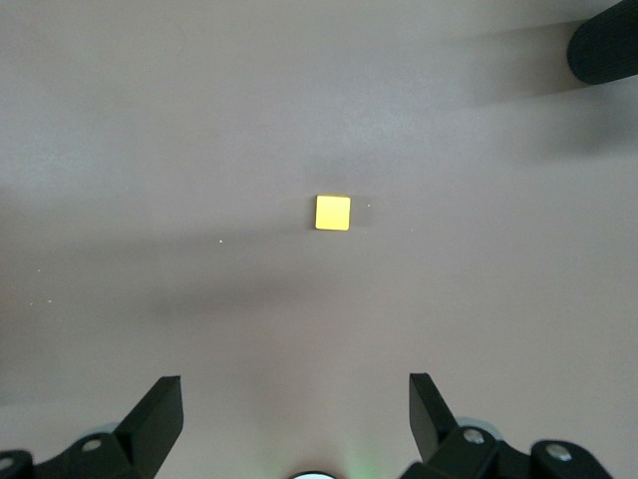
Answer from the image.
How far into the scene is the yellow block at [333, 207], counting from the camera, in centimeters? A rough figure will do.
The depth is 58 cm.

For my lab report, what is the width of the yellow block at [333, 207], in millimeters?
That'd be about 49 mm.

